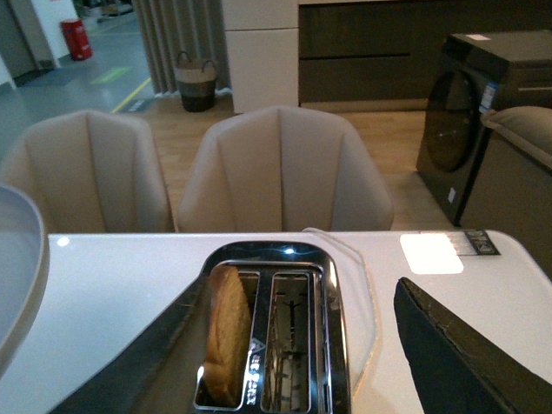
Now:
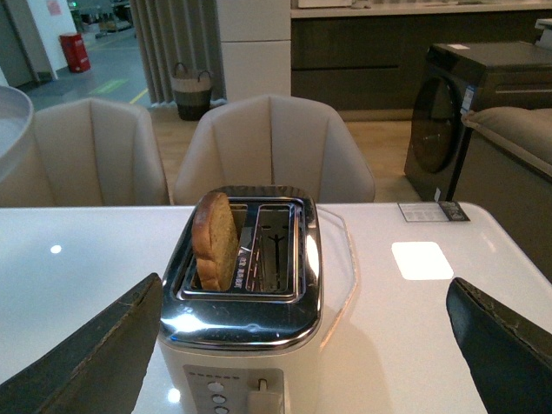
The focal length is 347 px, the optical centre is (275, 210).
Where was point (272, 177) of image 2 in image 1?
[282, 196]
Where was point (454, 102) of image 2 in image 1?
[472, 98]
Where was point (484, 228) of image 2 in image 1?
[517, 264]
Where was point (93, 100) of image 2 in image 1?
[90, 112]
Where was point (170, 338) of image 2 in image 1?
out of view
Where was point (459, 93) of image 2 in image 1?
[478, 89]
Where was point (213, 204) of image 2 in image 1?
[220, 292]
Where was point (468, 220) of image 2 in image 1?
[498, 254]
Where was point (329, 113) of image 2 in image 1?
[343, 127]
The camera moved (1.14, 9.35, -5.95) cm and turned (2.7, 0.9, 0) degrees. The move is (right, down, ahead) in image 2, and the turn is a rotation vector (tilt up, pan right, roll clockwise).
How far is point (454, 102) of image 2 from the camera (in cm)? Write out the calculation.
Match in image 1: (472, 98)
Lens distortion: small
Corrected for the turn = (472, 98) rotated by (-2.7, -0.9, 0) degrees = (462, 117)
Disparity in y = 117 − 102 = 15 px
Pixels from centre = 117 − 210 = -93 px
Depth = (focal length × move down − pixels from centre × move ahead) / disparity = (347 × 9.35 − (-93) × (-5.95)) / 15 = (3244.45 − 553.35) / 15 = 2691.1 / 15 = 179.4 cm
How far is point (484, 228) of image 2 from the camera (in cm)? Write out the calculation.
Match in image 1: (517, 264)
Lens distortion: small
Corrected for the turn = (517, 264) rotated by (-2.7, -0.9, 0) degrees = (511, 280)
Disparity in y = 280 − 228 = 52 px
Pixels from centre = 280 − 210 = 70 px
Depth = (focal length × move down − pixels from centre × move ahead) / disparity = (347 × 9.35 − 70 × (-5.95)) / 52 = (3244.45 − (-416.5)) / 52 = 3660.95 / 52 = 70.4 cm
